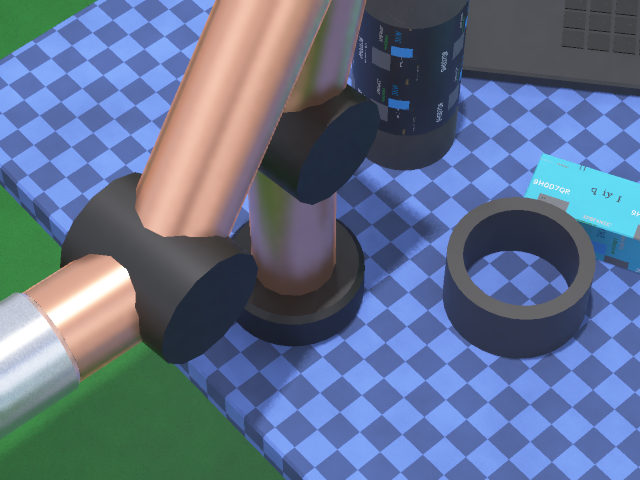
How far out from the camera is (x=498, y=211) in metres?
1.170

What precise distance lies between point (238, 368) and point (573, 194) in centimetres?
25.6

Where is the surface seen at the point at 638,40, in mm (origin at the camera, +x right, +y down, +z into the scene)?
(236, -148, 1304)

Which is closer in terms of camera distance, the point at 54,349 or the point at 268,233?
the point at 54,349

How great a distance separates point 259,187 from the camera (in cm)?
106.3

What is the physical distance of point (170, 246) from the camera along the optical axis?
0.909m

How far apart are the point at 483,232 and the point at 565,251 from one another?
2.21 inches

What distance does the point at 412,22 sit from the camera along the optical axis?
1122 millimetres

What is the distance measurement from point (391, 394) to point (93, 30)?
1.257ft

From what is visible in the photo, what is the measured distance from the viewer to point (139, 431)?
202.1 centimetres

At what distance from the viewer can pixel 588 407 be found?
3.738 feet

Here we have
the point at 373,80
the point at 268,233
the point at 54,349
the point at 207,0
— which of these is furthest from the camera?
the point at 207,0

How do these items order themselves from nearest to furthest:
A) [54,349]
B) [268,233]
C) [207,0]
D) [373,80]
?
[54,349]
[268,233]
[373,80]
[207,0]

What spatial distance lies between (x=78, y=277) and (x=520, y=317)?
13.10 inches

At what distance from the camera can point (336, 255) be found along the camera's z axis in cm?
116.5

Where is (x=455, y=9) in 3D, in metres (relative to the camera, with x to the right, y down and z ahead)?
(0.087, -0.148, 1.128)

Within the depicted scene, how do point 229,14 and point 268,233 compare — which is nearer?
point 229,14

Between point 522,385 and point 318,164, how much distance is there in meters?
0.236

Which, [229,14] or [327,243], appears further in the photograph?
[327,243]

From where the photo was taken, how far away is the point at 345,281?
3.784ft

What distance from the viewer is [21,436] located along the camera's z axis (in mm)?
2018

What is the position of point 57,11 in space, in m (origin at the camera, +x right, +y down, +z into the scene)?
(-0.357, -0.311, 2.393)

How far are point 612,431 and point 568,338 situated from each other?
0.235 ft
